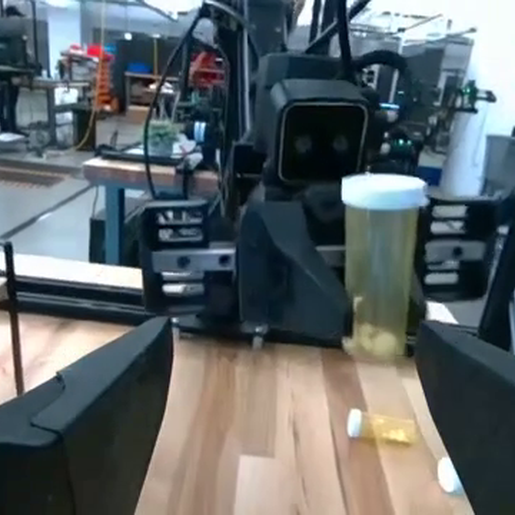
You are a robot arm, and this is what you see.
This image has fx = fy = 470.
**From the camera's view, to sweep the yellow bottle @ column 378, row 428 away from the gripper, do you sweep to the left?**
No.

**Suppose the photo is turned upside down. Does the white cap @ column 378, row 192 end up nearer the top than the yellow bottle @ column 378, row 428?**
No.

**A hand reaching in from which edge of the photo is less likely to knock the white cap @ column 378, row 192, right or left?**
Left.

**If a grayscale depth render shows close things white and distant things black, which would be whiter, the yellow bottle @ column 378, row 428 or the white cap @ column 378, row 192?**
The white cap.

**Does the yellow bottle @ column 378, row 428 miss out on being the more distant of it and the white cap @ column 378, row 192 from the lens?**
No.

